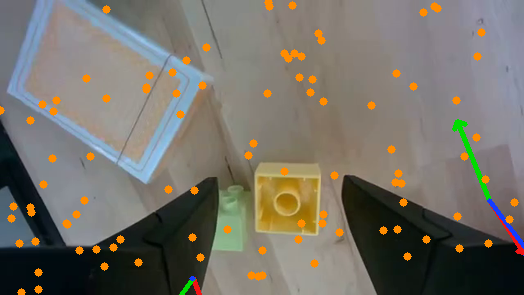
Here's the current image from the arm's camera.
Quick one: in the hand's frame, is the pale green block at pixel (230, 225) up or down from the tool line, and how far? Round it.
0.03 meters down
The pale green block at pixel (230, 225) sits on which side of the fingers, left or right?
left
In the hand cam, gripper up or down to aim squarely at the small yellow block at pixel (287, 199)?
down
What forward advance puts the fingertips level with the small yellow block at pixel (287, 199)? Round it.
0.02 meters
